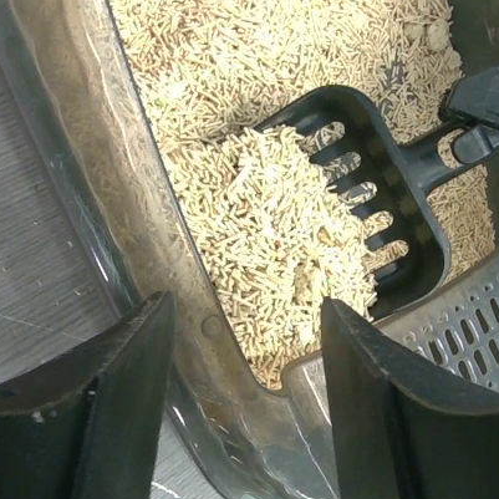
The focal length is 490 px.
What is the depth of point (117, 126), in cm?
14.1
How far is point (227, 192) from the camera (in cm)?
21.1
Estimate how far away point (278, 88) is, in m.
0.24
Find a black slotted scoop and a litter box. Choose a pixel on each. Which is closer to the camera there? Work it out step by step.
Black slotted scoop: at (403, 174), depth ≈ 19.5 cm
Litter box: at (259, 442), depth ≈ 16.3 cm
Depths: 16.3 < 19.5
Closer to the camera: litter box
